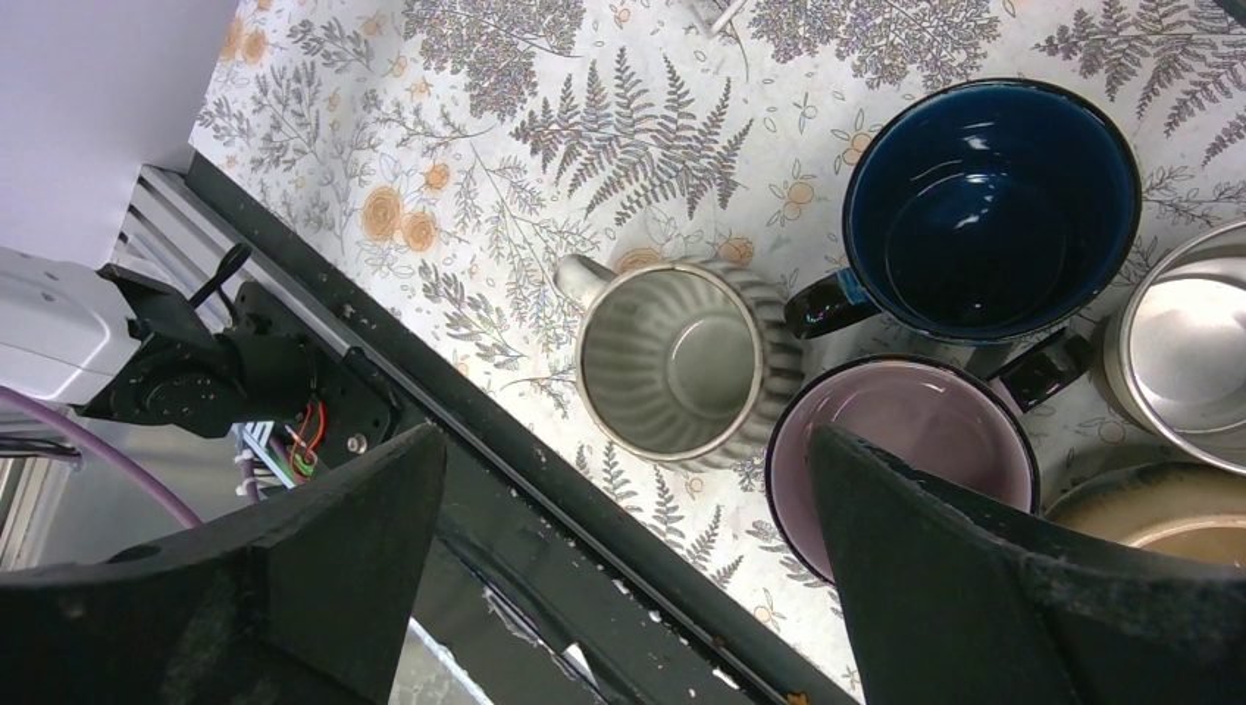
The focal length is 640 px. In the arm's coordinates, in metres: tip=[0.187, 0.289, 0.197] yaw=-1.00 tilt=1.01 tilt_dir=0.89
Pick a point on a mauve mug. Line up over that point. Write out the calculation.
Mauve mug: at (932, 414)
Where the gripper would land: (769, 419)
Error right in the image ≈ 0.061 m
Error up in the image ≈ 0.002 m
Image right, in the arm's axes = (cos(yaw), sin(yaw)) = (cos(-1.00), sin(-1.00)) = (0.540, -0.841)
Image up, in the arm's axes = (-sin(yaw), cos(yaw)) = (0.841, 0.540)
Move = error right · image right + error up · image up = 0.061 · (0.540, -0.841) + 0.002 · (0.841, 0.540) = (0.035, -0.050) m
Target = tip + move = (0.187, 0.289) + (0.035, -0.050) = (0.222, 0.239) m
Length of the move = √(0.035² + (-0.050)²) = 0.061 m
Lined up before moving (within 0.02 m)? 0.061 ≥ 0.02, so no
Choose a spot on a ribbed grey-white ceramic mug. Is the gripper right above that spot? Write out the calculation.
Ribbed grey-white ceramic mug: at (689, 375)
Where the gripper would land: (769, 419)
Error right in the image ≈ -0.059 m
Error up in the image ≈ 0.021 m
Image right, in the arm's axes = (cos(yaw), sin(yaw)) = (cos(-1.00), sin(-1.00)) = (0.540, -0.841)
Image up, in the arm's axes = (-sin(yaw), cos(yaw)) = (0.841, 0.540)
Move = error right · image right + error up · image up = -0.059 · (0.540, -0.841) + 0.021 · (0.841, 0.540) = (-0.014, 0.061) m
Target = tip + move = (0.187, 0.289) + (-0.014, 0.061) = (0.173, 0.350) m
Length of the move = √((-0.014)² + 0.061²) = 0.063 m
Lined up (within 0.02 m)? 0.063 ≥ 0.02, so no
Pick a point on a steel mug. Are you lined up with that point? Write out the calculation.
Steel mug: at (1174, 337)
Where the gripper would land: (769, 419)
Error right in the image ≈ 0.150 m
Error up in the image ≈ 0.032 m
Image right, in the arm's axes = (cos(yaw), sin(yaw)) = (cos(-1.00), sin(-1.00)) = (0.540, -0.841)
Image up, in the arm's axes = (-sin(yaw), cos(yaw)) = (0.841, 0.540)
Move = error right · image right + error up · image up = 0.150 · (0.540, -0.841) + 0.032 · (0.841, 0.540) = (0.108, -0.109) m
Target = tip + move = (0.187, 0.289) + (0.108, -0.109) = (0.295, 0.180) m
Length of the move = √(0.108² + (-0.109)²) = 0.153 m
Lined up (within 0.02 m)? 0.153 ≥ 0.02, so no
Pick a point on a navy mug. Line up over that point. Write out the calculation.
Navy mug: at (992, 201)
Where the gripper would land: (769, 419)
Error right in the image ≈ 0.087 m
Error up in the image ≈ 0.094 m
Image right, in the arm's axes = (cos(yaw), sin(yaw)) = (cos(-1.00), sin(-1.00)) = (0.540, -0.841)
Image up, in the arm's axes = (-sin(yaw), cos(yaw)) = (0.841, 0.540)
Move = error right · image right + error up · image up = 0.087 · (0.540, -0.841) + 0.094 · (0.841, 0.540) = (0.126, -0.022) m
Target = tip + move = (0.187, 0.289) + (0.126, -0.022) = (0.313, 0.267) m
Length of the move = √(0.126² + (-0.022)²) = 0.128 m
Lined up before moving (within 0.02 m)? 0.128 ≥ 0.02, so no
